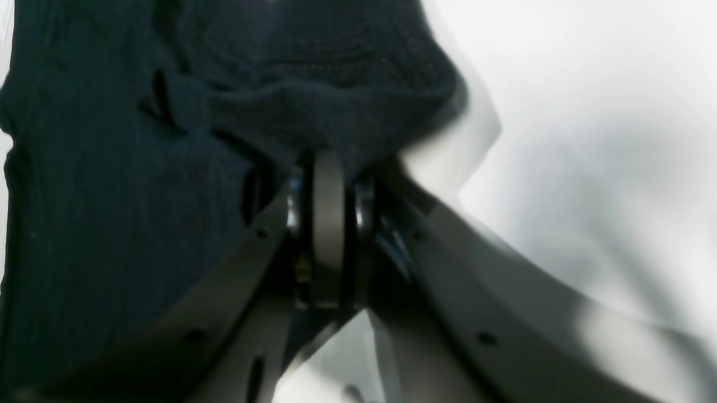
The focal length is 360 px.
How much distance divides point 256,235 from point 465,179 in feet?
0.204

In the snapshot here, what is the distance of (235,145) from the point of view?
15.0 cm

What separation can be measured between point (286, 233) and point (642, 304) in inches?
3.36

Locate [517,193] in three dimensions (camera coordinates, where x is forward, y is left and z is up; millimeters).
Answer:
(100, -43, 2)

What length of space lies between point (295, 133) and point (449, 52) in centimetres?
5.9

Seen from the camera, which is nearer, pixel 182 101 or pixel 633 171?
pixel 633 171

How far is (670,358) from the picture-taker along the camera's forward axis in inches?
3.28

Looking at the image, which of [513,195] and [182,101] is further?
[182,101]

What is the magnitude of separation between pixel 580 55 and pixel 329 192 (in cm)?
7.1

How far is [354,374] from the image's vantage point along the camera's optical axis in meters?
0.127

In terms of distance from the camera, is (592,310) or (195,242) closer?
(592,310)

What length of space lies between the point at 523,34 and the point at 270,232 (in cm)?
8.5

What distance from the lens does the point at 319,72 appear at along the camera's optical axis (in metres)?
0.129

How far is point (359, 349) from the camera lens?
12.6 centimetres

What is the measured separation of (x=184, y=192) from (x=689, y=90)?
0.182 metres

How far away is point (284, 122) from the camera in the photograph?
13.4cm

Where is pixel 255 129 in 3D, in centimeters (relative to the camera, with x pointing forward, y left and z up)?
(14.3, 4.2, 2.9)

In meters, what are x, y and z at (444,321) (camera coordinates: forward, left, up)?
(0.061, -0.014, -0.020)

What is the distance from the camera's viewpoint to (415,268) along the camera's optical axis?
0.074 meters

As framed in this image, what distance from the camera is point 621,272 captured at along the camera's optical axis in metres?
0.088

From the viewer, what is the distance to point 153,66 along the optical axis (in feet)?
0.605
